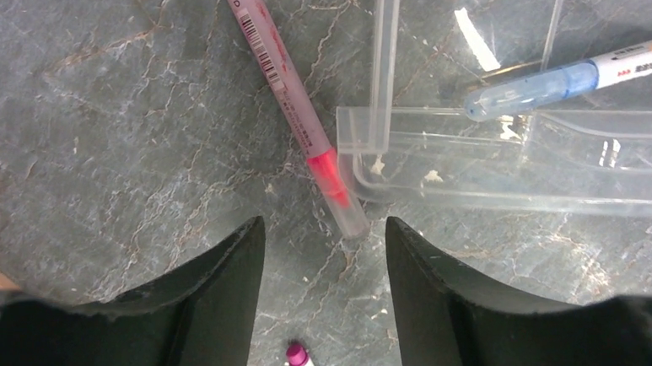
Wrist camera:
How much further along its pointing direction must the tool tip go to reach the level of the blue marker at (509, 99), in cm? Approx. 2.1 cm.
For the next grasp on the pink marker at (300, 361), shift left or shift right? Left.
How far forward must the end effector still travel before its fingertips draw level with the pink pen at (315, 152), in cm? Approx. 1.6 cm.
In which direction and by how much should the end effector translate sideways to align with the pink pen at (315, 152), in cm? Left 0.3 cm.
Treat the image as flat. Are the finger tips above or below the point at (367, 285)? Above.
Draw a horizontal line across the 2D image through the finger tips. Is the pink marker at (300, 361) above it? No.
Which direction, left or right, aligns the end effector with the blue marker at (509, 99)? Right.
